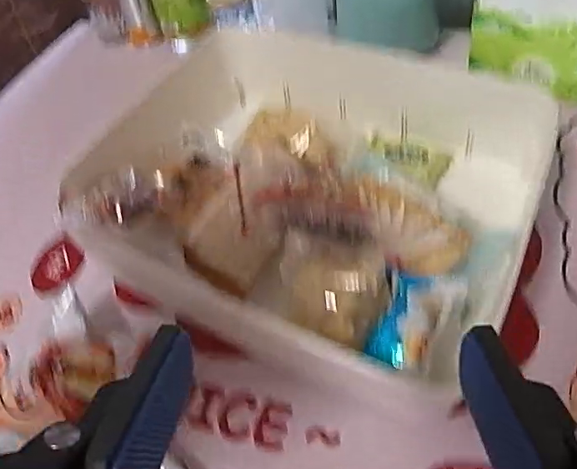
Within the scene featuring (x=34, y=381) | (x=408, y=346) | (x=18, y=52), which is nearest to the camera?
(x=408, y=346)

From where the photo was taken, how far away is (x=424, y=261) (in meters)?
0.317

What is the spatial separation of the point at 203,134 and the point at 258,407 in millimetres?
263

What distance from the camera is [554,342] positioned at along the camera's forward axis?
0.301m

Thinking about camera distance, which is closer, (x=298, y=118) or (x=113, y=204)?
(x=113, y=204)

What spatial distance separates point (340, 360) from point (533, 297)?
0.557ft

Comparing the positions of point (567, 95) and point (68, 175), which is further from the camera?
point (567, 95)

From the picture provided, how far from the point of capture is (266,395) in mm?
318

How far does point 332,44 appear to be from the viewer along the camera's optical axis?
1.309 ft

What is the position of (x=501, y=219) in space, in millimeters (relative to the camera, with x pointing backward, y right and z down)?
(-365, 162, -10)

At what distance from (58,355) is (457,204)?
0.311 m

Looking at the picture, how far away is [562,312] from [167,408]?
301mm

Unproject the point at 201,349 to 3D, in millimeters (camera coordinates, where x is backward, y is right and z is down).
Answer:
(-346, -61, 80)

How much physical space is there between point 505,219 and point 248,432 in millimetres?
242

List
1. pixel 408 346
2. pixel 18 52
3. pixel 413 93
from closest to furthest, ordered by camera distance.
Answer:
1. pixel 408 346
2. pixel 413 93
3. pixel 18 52

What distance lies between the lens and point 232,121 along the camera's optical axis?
487 mm

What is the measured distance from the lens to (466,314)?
11.74 inches

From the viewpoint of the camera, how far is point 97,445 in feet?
0.255

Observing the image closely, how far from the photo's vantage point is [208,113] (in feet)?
1.531

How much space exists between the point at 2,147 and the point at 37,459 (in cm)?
58.3

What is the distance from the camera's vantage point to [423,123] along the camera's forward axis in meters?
0.407

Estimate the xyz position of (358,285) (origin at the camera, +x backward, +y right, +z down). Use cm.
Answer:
(-28.0, 3.8, 2.9)

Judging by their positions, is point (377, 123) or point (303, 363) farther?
point (377, 123)
